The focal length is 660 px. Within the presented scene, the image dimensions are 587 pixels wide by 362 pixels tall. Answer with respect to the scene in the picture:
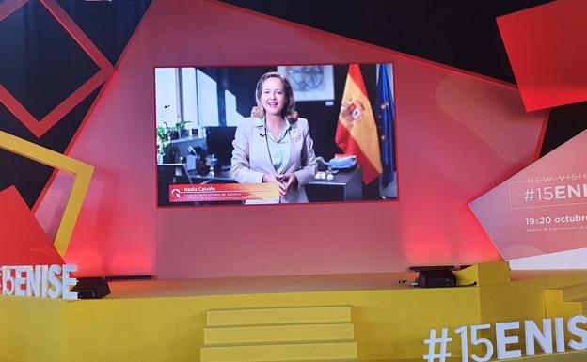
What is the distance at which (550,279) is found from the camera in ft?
23.3

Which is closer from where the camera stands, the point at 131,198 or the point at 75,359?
the point at 75,359

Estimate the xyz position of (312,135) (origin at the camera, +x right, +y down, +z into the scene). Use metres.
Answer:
(0.25, -0.59, 8.67)

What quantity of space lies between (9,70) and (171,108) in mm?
2151

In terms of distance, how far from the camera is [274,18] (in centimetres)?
880

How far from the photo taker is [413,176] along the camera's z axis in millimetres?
8797

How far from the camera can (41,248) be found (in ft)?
26.3

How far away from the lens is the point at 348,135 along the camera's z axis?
28.4 ft

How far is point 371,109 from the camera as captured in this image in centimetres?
870

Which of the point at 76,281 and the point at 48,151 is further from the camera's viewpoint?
the point at 48,151

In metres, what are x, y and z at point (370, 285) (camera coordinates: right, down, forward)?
(0.82, 1.12, 7.07)

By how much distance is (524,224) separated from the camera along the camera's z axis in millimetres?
8586

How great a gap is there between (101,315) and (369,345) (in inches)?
104

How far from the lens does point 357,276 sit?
8.16 m

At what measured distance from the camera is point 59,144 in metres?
8.60

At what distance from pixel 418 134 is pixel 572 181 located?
80.4 inches

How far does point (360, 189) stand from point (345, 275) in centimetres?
116

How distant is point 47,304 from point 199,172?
111 inches

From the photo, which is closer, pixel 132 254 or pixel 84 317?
pixel 84 317

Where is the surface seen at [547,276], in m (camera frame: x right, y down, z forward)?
(2.79, 1.06, 7.25)

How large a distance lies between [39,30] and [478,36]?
5.78 metres
